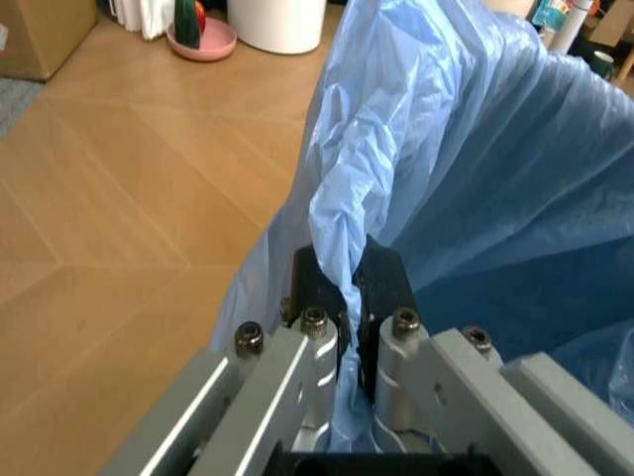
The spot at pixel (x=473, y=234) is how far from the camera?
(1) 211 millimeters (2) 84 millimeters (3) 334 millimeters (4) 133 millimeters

1

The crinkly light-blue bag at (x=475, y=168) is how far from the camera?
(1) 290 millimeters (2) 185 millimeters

2

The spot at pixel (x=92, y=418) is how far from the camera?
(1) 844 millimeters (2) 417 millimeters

2

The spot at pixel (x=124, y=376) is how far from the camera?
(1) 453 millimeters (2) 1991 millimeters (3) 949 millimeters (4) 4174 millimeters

1

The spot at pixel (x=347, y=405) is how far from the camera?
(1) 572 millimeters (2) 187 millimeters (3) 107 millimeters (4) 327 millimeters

3

